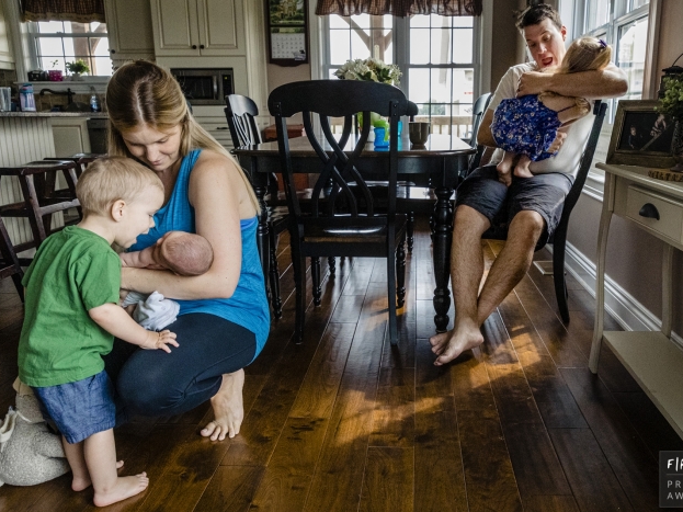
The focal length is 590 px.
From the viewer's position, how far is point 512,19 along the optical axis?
5.26 m

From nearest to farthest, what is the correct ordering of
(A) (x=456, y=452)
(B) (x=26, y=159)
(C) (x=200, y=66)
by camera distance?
(A) (x=456, y=452) < (B) (x=26, y=159) < (C) (x=200, y=66)

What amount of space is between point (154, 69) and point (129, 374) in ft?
2.38

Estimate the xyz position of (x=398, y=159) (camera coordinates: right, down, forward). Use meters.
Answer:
(0.22, -0.37, 2.30)

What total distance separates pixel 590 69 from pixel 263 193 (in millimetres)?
1377

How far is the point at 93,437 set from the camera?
139cm

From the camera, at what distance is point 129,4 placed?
549cm

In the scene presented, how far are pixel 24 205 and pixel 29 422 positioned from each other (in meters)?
1.99

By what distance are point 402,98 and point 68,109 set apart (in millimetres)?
4757

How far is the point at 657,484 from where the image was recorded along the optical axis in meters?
1.44

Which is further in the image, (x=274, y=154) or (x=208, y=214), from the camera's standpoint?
(x=274, y=154)

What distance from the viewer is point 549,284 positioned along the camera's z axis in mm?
3092

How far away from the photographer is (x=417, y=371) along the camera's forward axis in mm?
2129

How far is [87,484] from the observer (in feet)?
4.91

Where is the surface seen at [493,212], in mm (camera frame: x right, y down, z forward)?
(597, -172, 2310)

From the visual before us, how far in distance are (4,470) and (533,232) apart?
1803 millimetres

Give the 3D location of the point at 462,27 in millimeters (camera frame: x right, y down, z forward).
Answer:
(1121, -2118, 5489)

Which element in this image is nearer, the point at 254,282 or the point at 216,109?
the point at 254,282

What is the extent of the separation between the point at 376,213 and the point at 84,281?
1769 mm

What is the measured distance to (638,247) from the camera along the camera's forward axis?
2380mm

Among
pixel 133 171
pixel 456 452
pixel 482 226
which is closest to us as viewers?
pixel 133 171

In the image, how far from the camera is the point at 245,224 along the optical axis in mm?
1609
